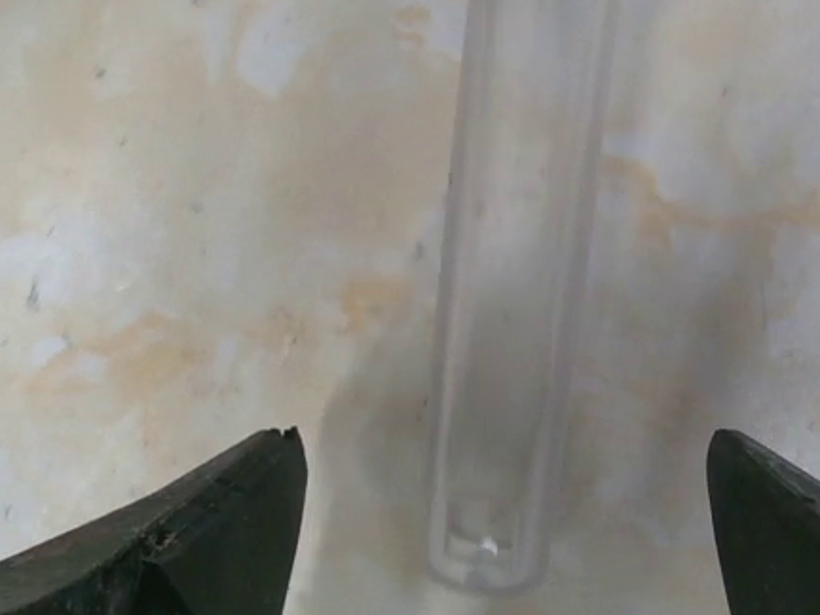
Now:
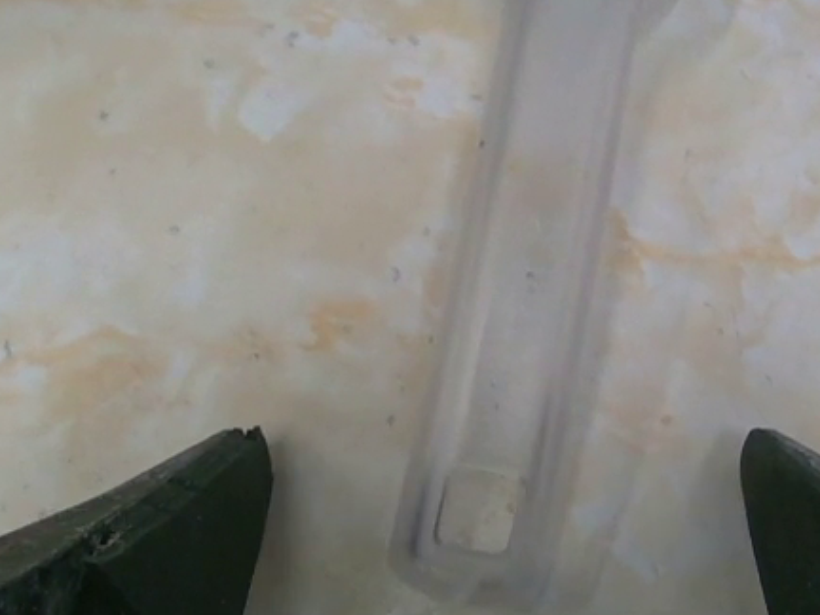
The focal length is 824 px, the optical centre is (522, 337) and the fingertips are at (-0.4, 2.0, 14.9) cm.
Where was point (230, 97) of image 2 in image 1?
[226, 42]
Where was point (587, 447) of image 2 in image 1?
[611, 425]
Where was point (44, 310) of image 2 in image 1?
[90, 298]
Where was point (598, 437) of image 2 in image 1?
[621, 415]
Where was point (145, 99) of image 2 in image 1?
[138, 49]
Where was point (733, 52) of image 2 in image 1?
out of view
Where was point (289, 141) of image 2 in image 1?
[295, 96]
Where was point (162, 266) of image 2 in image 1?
[191, 248]
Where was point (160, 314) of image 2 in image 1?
[198, 299]
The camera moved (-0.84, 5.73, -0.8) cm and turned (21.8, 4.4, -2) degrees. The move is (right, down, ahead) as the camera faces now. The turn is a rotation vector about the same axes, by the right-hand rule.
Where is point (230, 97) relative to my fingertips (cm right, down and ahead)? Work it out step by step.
Same point in image 1: (226, 42)
Lens distortion: small
Without the rotation = (226, 42) rotated by (-21.8, -4.4, 2) degrees = (178, 353)
Parallax in y = 353 - 97 = 256 px
Pixels from centre = 353 - 337 = 16 px
Depth = (focal length * move down - pixels from centre * move ahead) / parallax = (824 * 5.73 - 16 * (-0.8)) / 256 = (4721.52 - (-12.8)) / 256 = 4734.32 / 256 = 18.5 cm
Right of the camera = (x - centre x) * depth / focal length = (230 - 522) * 18.5 / 824 = -6.6 cm
Down from the camera = (y - centre y) * depth / focal length = (97 - 337) * 18.5 / 824 = -5.4 cm
From the fingertips = (right, down, depth) - fingertips = (-6.6, -5.4, 18.5) - (-0.4, 2.0, 14.9) = (-6.2, -7.4, 3.6) cm
Between the fingers? no
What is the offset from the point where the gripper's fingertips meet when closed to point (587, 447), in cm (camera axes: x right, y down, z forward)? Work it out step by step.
Same point in image 1: (611, 425)
Lens distortion: small
Without the rotation = (611, 425) rotated by (-21.8, -4.4, 2) degrees = (544, 774)
Parallax in y = 774 - 447 = 327 px
Pixels from centre = 774 - 337 = 437 px
Depth = (focal length * move down - pixels from centre * move ahead) / parallax = (824 * 5.73 - 437 * (-0.8)) / 327 = (4721.52 - (-349.6)) / 327 = 5071.12 / 327 = 15.5 cm
Right of the camera = (x - centre x) * depth / focal length = (587 - 522) * 15.5 / 824 = 1.2 cm
Down from the camera = (y - centre y) * depth / focal length = (447 - 337) * 15.5 / 824 = 2.1 cm
From the fingertips = (right, down, depth) - fingertips = (1.2, 2.1, 15.5) - (-0.4, 2.0, 14.9) = (1.6, 0.1, 0.6) cm
Between the fingers? yes
